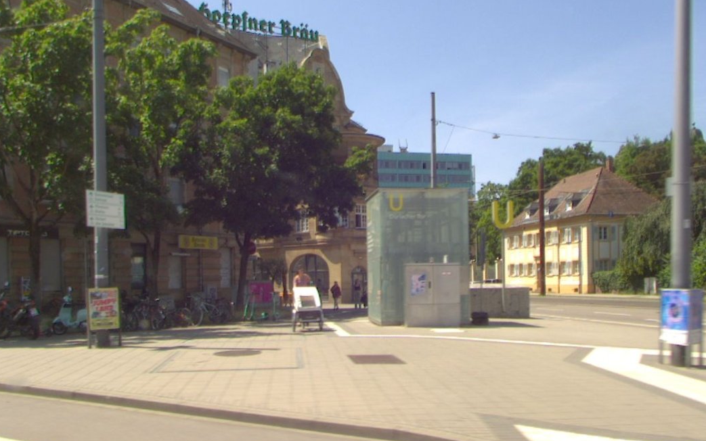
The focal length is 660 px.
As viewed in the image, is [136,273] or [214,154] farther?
[136,273]

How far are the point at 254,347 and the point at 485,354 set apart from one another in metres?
4.74

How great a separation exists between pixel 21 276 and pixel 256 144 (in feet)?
38.4

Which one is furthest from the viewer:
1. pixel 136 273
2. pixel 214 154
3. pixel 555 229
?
pixel 555 229

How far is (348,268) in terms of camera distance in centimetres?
5074

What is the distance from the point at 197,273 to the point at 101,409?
30.9 m

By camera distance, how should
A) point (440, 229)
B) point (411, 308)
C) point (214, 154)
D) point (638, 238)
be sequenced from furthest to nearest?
point (638, 238)
point (214, 154)
point (440, 229)
point (411, 308)

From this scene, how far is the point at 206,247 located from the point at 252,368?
94.3 ft

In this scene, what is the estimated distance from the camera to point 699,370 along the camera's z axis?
10562mm

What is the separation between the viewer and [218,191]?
31318 millimetres

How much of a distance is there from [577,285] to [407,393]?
61469 millimetres

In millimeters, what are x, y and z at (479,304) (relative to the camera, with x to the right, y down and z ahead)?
(4941, 3151, 25736)

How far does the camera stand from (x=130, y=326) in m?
21.4

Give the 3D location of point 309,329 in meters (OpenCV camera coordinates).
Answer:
(-1.31, 3.11, 19.63)

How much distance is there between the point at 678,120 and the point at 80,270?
27.8 m

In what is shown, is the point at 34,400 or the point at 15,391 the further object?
the point at 15,391

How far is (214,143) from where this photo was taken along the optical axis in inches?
1170

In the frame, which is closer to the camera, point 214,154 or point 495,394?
point 495,394

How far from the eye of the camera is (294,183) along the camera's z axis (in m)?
29.7

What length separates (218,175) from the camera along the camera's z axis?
97.1 ft

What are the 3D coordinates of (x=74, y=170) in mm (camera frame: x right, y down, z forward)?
(-11171, -1902, 26936)

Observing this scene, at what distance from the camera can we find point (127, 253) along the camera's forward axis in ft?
112

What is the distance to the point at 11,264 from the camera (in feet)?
94.6
